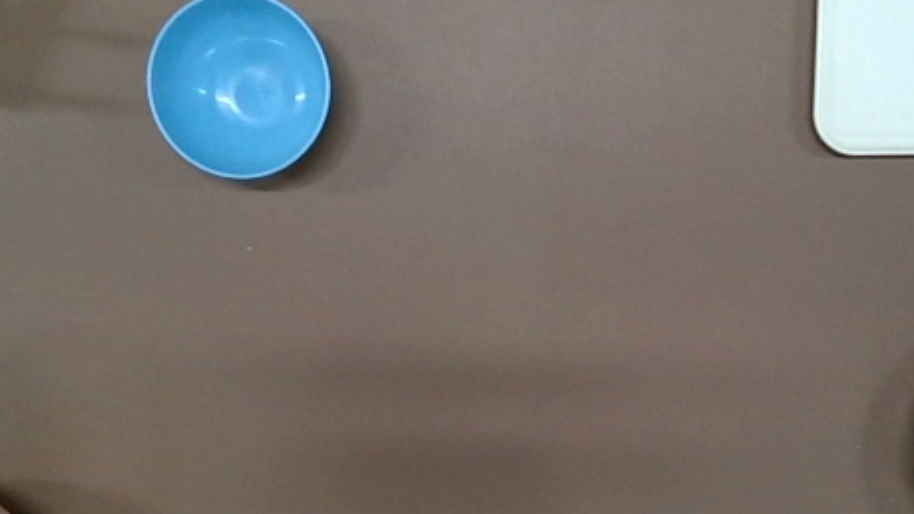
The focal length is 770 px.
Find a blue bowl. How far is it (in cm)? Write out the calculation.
Pixel: (239, 74)
Endpoints: (148, 84), (329, 84)
Apparent size = 329 - 148 = 181 px
Physical size ≈ 13.1 cm
Distance from the camera = focal length × physical size / apparent size = 770 × 13.1 / 181 = 55.7 cm
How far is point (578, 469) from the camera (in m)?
0.653
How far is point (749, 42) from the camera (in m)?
0.604
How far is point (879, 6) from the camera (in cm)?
59.8
